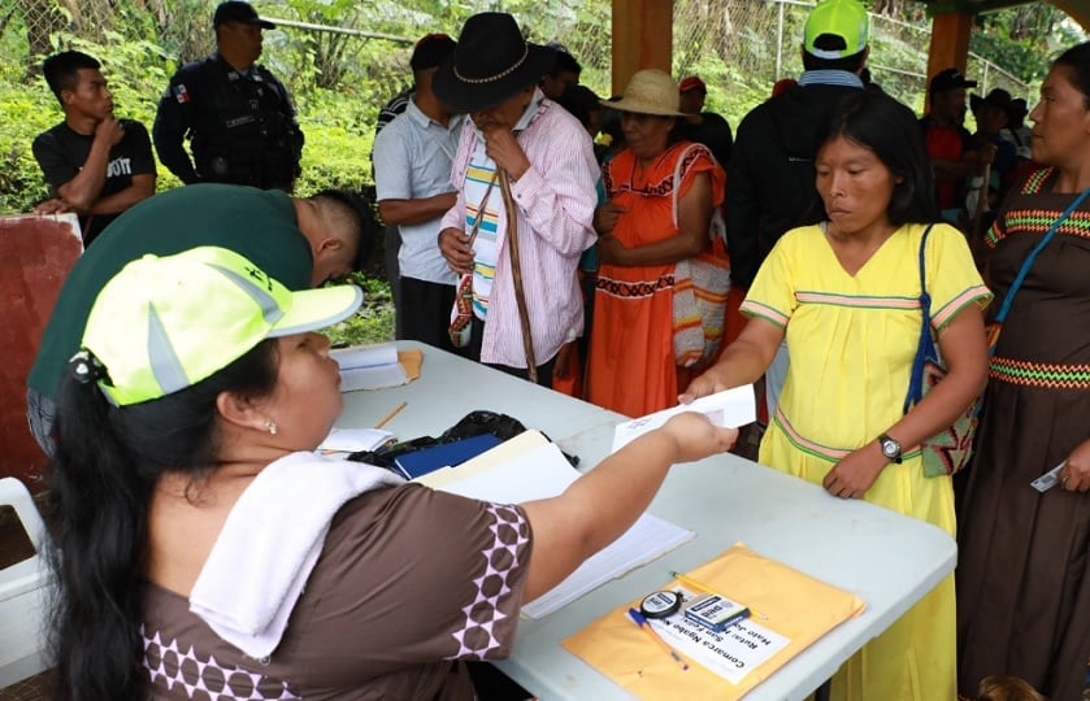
depth from camera for the white towel on shoulder
Measure in meters. Roughly is fine.
1.0

depth from camera for the black plastic bag
Measure in meters. Roughly is fine.
1.7

depth from camera for the green and yellow baseball cap located at column 196, row 318
Measure in meters. Roughly is fine.
1.0

depth from camera for the point at column 826, row 319
Measure in meters. Roughly is fine.
1.7

